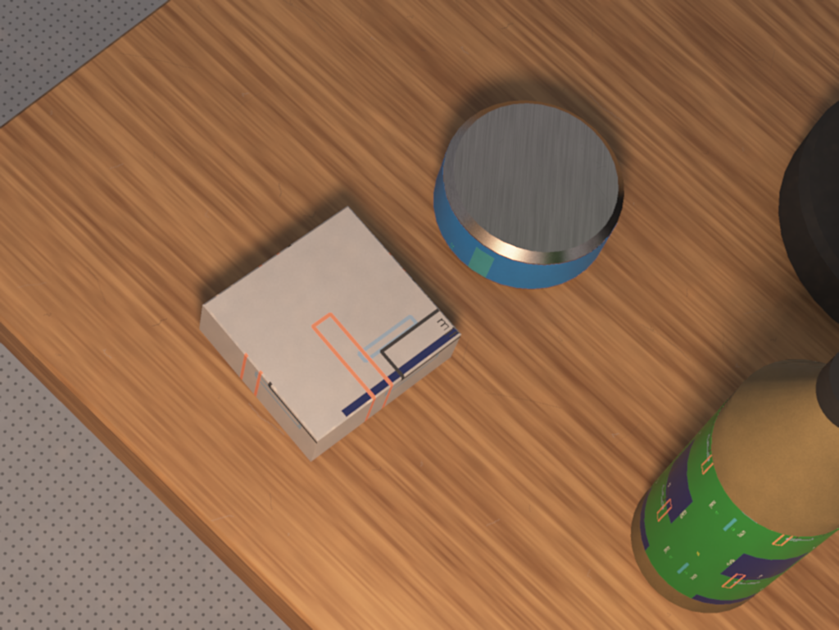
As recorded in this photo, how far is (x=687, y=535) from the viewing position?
719 millimetres

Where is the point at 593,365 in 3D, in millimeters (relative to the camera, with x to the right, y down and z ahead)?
(80, 23, 813)

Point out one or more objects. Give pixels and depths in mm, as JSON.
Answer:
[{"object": "box", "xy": [328, 331], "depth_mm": 767}]

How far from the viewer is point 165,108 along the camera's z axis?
2.724 ft

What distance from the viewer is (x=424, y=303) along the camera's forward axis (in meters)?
0.781

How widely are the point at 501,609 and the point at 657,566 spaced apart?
6.9 centimetres

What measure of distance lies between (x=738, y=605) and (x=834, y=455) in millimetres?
159

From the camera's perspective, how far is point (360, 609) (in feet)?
2.453

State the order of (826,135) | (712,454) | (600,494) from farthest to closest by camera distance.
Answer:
(826,135) → (600,494) → (712,454)

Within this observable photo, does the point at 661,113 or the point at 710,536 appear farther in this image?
the point at 661,113

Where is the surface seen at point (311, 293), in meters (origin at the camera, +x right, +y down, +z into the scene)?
(-0.047, -0.009, 0.774)

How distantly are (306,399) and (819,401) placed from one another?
0.752 feet

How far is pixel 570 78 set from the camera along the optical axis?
87.6 cm

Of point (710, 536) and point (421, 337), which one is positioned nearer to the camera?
point (710, 536)

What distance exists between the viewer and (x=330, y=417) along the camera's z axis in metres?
0.751

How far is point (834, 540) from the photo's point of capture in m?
0.797

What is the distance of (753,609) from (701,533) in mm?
88

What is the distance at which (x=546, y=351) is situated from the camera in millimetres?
812
